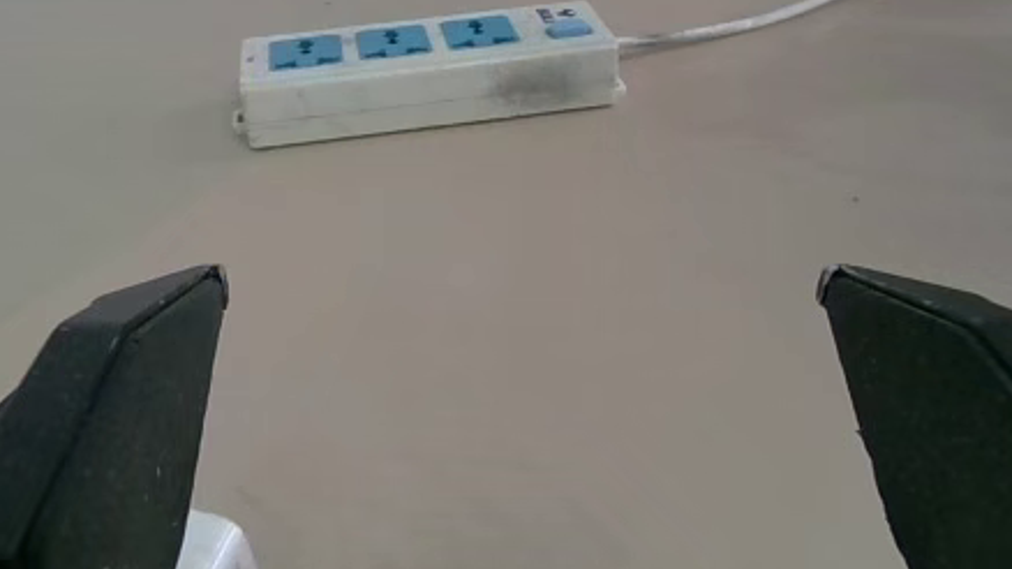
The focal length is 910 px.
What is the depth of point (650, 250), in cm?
32.8
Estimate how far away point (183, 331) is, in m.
0.088
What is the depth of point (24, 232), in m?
0.352
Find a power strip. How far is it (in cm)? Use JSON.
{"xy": [430, 82], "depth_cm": 39.3}
